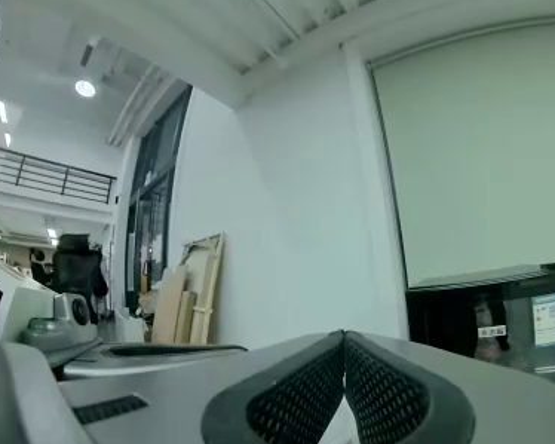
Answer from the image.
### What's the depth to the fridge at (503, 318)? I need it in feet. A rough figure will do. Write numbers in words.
One foot

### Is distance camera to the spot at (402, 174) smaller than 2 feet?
No

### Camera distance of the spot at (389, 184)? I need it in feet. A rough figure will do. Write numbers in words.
Four feet

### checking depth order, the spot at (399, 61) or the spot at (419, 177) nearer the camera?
The spot at (419, 177)

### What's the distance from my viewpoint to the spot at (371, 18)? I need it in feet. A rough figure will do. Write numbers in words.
Four feet

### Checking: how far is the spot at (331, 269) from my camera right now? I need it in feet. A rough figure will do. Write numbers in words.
Four feet

